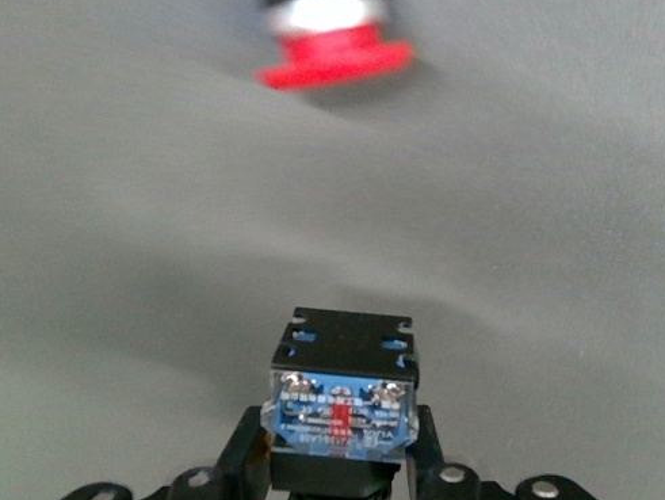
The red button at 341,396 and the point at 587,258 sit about 0.098 metres from each other.
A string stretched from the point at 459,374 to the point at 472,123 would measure 0.093 metres.
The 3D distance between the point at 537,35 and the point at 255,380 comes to 0.153 metres.
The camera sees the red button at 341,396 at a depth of 0.124 metres.
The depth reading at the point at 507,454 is 0.206 metres.
